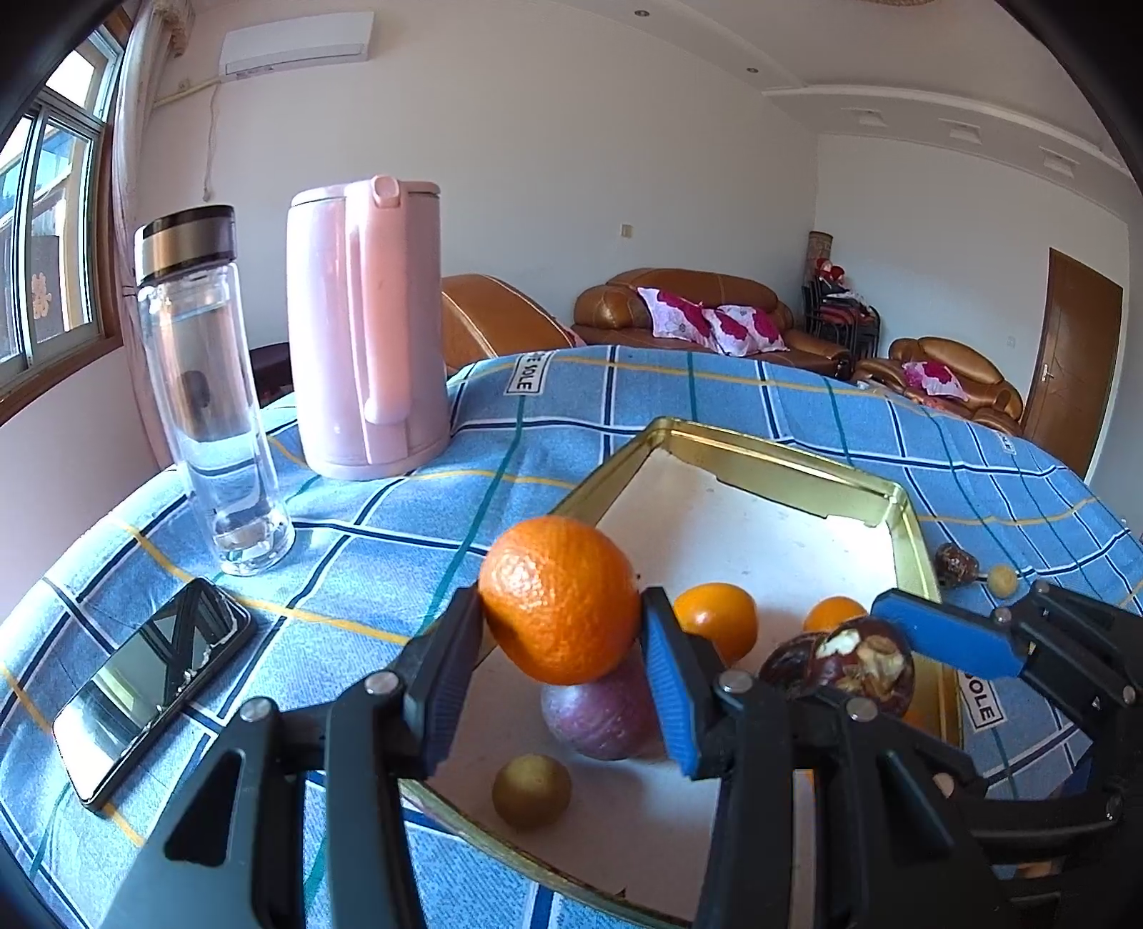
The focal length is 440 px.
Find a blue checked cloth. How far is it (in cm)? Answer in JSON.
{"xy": [378, 556], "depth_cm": 23.9}
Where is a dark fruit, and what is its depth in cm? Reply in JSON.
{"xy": [863, 659], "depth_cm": 9.1}
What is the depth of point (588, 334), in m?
2.429
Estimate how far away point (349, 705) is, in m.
0.067
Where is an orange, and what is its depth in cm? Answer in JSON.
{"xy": [557, 588], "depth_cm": 10.2}
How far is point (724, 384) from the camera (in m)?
0.393
